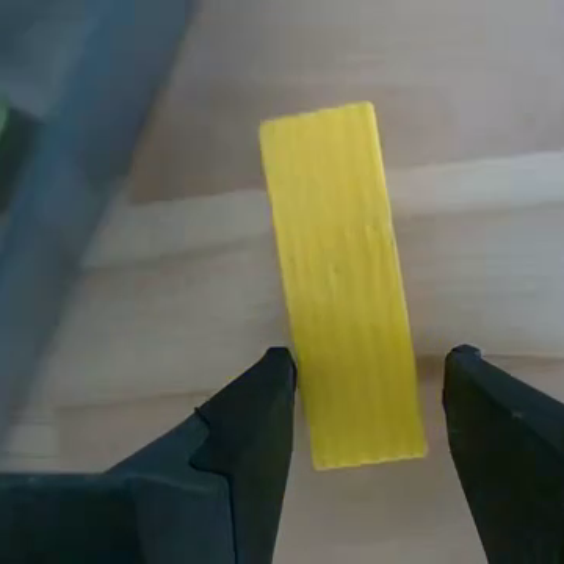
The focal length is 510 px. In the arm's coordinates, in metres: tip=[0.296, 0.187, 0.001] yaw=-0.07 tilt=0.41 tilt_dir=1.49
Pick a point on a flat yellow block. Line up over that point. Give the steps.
Flat yellow block: pixel (340, 282)
Going straight down, the gripper lands at: (361, 374)
Error right in the picture: about -0.004 m
Error up in the picture: about 0.020 m
Picture right, in the arm's axes = (cos(yaw), sin(yaw)) = (cos(-0.07), sin(-0.07)) = (0.998, -0.070)
Picture up, in the arm's axes = (-sin(yaw), cos(yaw)) = (0.070, 0.998)
Move = error right * picture right + error up * picture up = -0.004 * (0.998, -0.070) + 0.020 * (0.070, 0.998) = (-0.003, 0.020) m
Goal = tip + move = (0.296, 0.187) + (-0.003, 0.020) = (0.293, 0.207) m
Distance to move = sqrt((-0.003)^2 + 0.020^2) = 0.02022 m
Lined up already (within 0.02 m)? 0.02022 >= 0.02, so no
